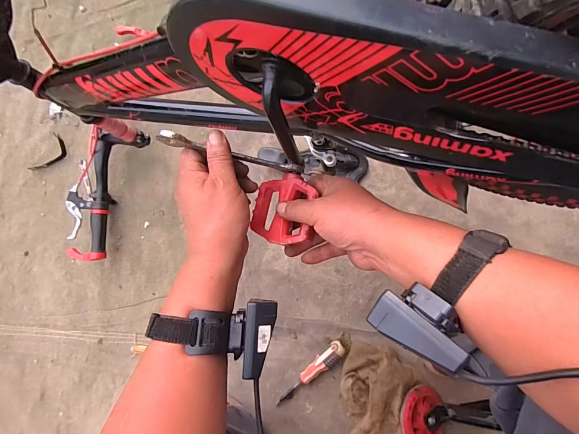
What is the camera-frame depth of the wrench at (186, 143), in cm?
35.2
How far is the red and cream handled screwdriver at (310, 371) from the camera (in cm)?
70.5
